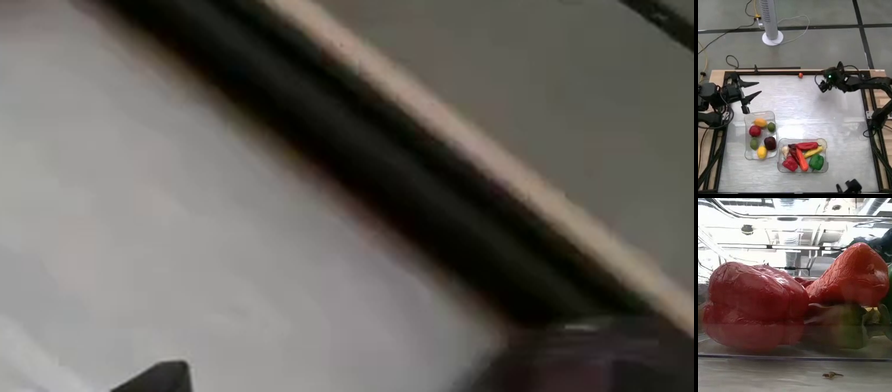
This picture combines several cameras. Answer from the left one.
Q1. the depth at the surface at <361, 294>? Answer in inches. Just the number.
A1. 7.5

Q2. closer one? the surface at <245, 157> / the surface at <475, 24>
A2. surface at <245, 157>

Q3. Estimate how far from the lens the surface at <524, 273> is. Answer in inches. Just the number.
A3. 7.6

Q4. Find the depth of the surface at <179, 315>. Answer in inches. Just the number.
A4. 6.9

Q5. If I'm looking through this camera, how far away is the surface at <420, 334>? Answer in inches. Just the number.
A5. 7.4

Q6. Between the surface at <277, 162> and the surface at <245, 157>, how far is it? Answer in inches. Just the number.
A6. 0.3

